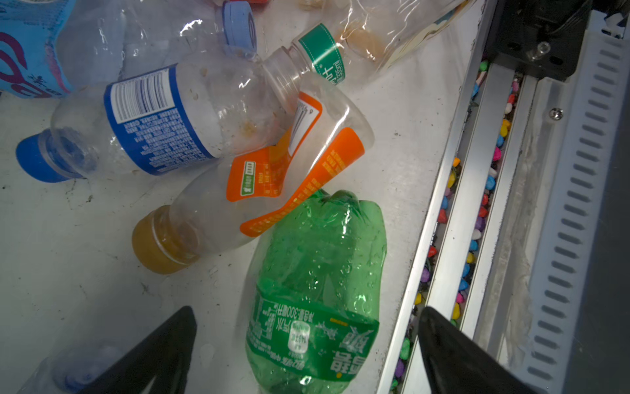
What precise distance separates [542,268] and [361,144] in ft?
0.60

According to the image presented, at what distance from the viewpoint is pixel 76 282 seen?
16.9 cm

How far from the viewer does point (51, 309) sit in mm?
168

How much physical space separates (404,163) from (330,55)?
0.313 feet

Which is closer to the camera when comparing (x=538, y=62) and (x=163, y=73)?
(x=163, y=73)

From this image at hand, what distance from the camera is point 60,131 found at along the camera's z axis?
122mm

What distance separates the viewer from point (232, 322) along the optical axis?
167 millimetres

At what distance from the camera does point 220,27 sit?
0.15 metres

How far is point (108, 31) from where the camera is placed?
143 millimetres

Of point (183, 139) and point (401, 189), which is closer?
point (183, 139)

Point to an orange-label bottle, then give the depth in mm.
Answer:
(272, 190), 118 mm

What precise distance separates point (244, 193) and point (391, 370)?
164mm

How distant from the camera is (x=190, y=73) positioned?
0.422 ft

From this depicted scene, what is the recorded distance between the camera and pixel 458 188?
183 mm

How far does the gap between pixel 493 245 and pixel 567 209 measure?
6.5 cm

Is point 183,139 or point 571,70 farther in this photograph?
point 571,70

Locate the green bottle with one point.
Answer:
[320,273]

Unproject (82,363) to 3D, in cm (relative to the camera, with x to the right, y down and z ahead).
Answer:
(-16.8, 11.8, 16.4)

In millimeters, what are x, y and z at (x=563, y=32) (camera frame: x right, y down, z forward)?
(209, -123, 181)

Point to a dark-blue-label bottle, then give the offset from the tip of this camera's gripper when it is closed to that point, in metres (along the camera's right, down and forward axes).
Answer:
(160, 119), offset (-0.084, -0.090, 0.032)
